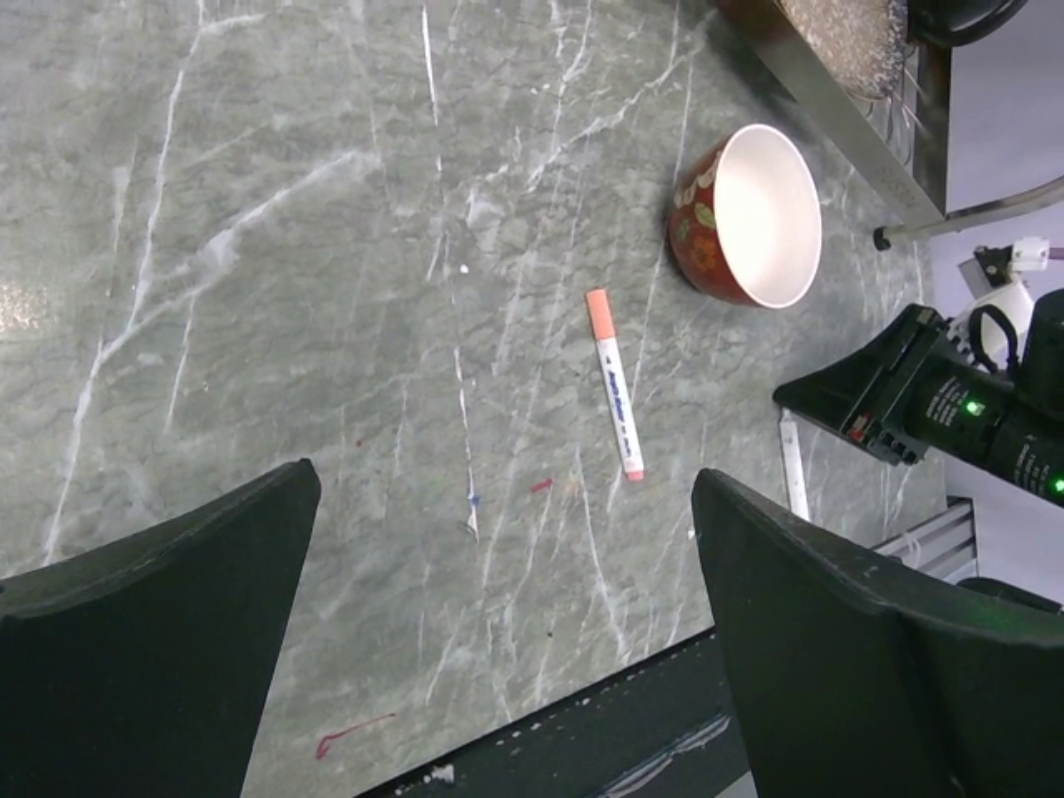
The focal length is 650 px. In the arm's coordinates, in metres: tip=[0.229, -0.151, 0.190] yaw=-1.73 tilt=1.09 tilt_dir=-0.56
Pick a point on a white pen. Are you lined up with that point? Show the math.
White pen: pixel (604, 331)
Spot straight below the gripper: (275, 462)
Error right in the picture ~ 0.193 m
Error up in the picture ~ 0.082 m
Picture right, in the arm's axes = (cos(yaw), sin(yaw)) = (cos(-1.73), sin(-1.73)) = (-0.159, -0.987)
Picture up, in the arm's axes = (-sin(yaw), cos(yaw)) = (0.987, -0.159)
Move = error right * picture right + error up * picture up = 0.193 * (-0.159, -0.987) + 0.082 * (0.987, -0.159) = (0.050, -0.204) m
Target = tip + move = (0.229, -0.151) + (0.050, -0.204) = (0.279, -0.355) m
Length of the move = sqrt(0.050**2 + (-0.204)**2) = 0.210 m
Lined up (within 0.02 m)? 0.210 >= 0.02, so no
